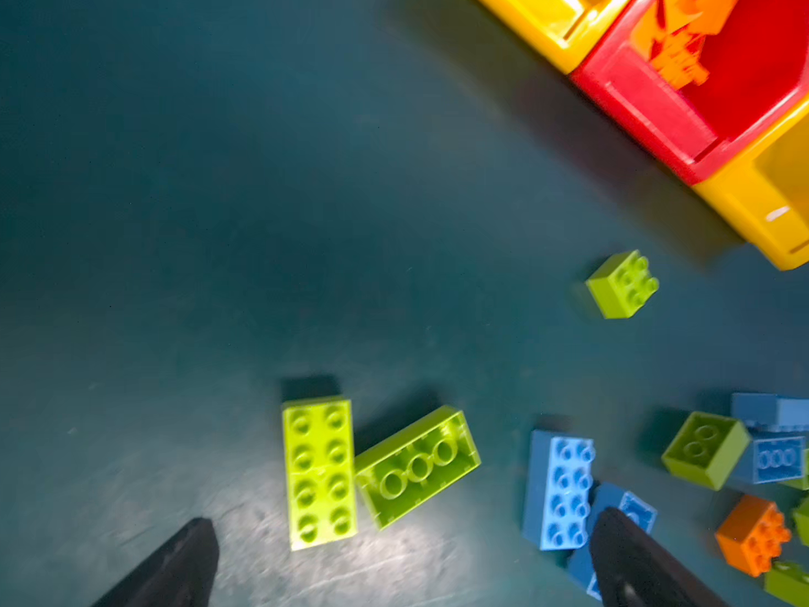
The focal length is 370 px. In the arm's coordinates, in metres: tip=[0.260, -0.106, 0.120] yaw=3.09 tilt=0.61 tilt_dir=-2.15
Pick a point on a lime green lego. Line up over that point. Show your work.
Lime green lego: pixel (425, 457)
Going straight down, the gripper lands at: (333, 432)
Gap right in the picture: about 0.049 m
Gap up in the picture: about -0.016 m
Picture right, in the arm's axes = (cos(yaw), sin(yaw)) = (cos(3.09), sin(3.09)) = (-0.999, 0.052)
Picture up, in the arm's axes = (-sin(yaw), cos(yaw)) = (-0.052, -0.999)
Move = gap right * picture right + gap up * picture up = 0.049 * (-0.999, 0.052) + (-0.016) * (-0.052, -0.999) = (-0.048, 0.019) m
Goal = tip + move = (0.260, -0.106) + (-0.048, 0.019) = (0.212, -0.087) m
Distance to move = sqrt((-0.048)^2 + 0.019^2) = 0.052 m
Lined up before the move (within 0.02 m)? 0.052 >= 0.02, so no
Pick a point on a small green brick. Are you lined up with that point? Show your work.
Small green brick: pixel (807, 590)
Going straight down, the gripper lands at: (333, 432)
Gap right in the picture: about 0.384 m
Gap up in the picture: about -0.148 m
Picture right, in the arm's axes = (cos(yaw), sin(yaw)) = (cos(3.09), sin(3.09)) = (-0.999, 0.052)
Picture up, in the arm's axes = (-sin(yaw), cos(yaw)) = (-0.052, -0.999)
Move = gap right * picture right + gap up * picture up = 0.384 * (-0.999, 0.052) + (-0.148) * (-0.052, -0.999) = (-0.376, 0.168) m
Goal = tip + move = (0.260, -0.106) + (-0.376, 0.168) = (-0.116, 0.062) m
Distance to move = sqrt((-0.376)^2 + 0.168^2) = 0.412 m
Lined up (within 0.02 m)? 0.412 >= 0.02, so no
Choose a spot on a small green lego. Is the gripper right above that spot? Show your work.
Small green lego: pixel (711, 441)
Going straight down, the gripper lands at: (333, 432)
Gap right in the picture: about 0.276 m
Gap up in the picture: about -0.028 m
Picture right, in the arm's axes = (cos(yaw), sin(yaw)) = (cos(3.09), sin(3.09)) = (-0.999, 0.052)
Picture up, in the arm's axes = (-sin(yaw), cos(yaw)) = (-0.052, -0.999)
Move = gap right * picture right + gap up * picture up = 0.276 * (-0.999, 0.052) + (-0.028) * (-0.052, -0.999) = (-0.274, 0.042) m
Goal = tip + move = (0.260, -0.106) + (-0.274, 0.042) = (-0.014, -0.064) m
Distance to move = sqrt((-0.274)^2 + 0.042^2) = 0.277 m
Lined up (within 0.02 m)? 0.277 >= 0.02, so no
